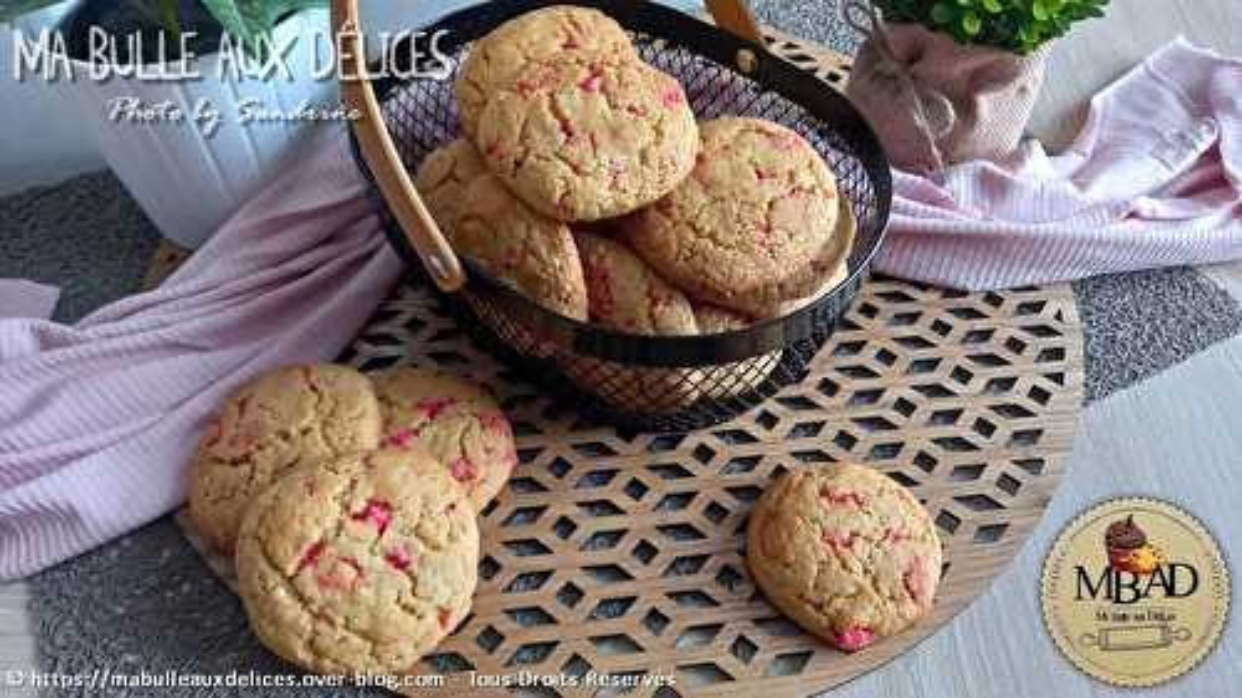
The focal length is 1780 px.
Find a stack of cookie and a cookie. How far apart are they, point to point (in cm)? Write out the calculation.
Stack of cookie: pixel (351, 507), depth ≈ 61.5 cm
Cookie: pixel (358, 562), depth ≈ 60.7 cm
Gap across the image ≈ 1.8 cm
Depth gap = 61.5 − 60.7 = 0.8 cm
Total distance = √(gap across the image² + depth gap²) = √(1.8² + 0.8²) = 2.0 cm
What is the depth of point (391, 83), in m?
0.725
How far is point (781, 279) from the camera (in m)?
0.636
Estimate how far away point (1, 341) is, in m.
0.693
